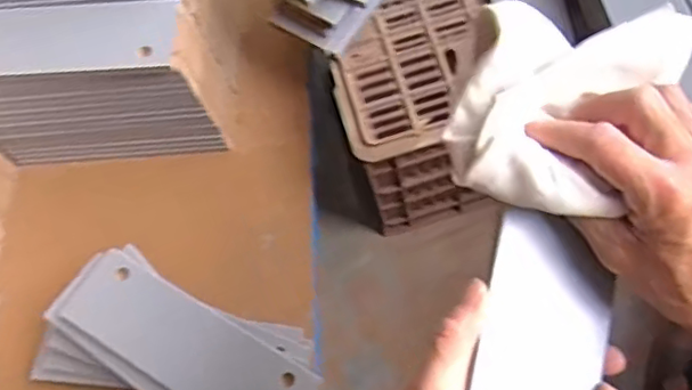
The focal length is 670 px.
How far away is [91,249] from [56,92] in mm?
191

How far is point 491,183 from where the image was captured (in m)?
0.351

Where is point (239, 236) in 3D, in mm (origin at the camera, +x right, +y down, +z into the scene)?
(-124, 51, 837)

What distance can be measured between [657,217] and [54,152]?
758 millimetres

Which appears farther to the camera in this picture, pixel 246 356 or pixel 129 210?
pixel 129 210

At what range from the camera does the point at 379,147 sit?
0.723 m

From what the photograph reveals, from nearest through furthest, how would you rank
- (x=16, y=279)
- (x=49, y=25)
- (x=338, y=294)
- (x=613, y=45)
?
1. (x=613, y=45)
2. (x=49, y=25)
3. (x=16, y=279)
4. (x=338, y=294)

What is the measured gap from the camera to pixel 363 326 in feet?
2.953

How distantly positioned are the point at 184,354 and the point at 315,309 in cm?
16.8

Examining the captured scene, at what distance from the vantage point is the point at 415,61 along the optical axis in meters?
0.764

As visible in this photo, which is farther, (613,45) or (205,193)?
(205,193)

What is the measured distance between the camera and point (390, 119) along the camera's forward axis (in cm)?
73.3

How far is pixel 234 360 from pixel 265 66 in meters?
0.398

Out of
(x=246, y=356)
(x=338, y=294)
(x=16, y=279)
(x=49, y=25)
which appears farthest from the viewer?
(x=338, y=294)

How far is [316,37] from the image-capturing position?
2.484 ft

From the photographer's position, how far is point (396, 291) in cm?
90.4

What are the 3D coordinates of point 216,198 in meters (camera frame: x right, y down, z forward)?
(-0.155, 0.006, 0.852)

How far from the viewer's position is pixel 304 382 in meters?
0.649

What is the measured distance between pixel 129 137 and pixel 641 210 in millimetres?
669

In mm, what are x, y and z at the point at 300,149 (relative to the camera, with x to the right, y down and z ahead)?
(-52, -55, 845)

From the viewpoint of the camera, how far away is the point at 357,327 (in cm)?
90.1

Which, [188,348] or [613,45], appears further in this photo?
[188,348]

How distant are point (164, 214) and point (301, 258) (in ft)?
0.597
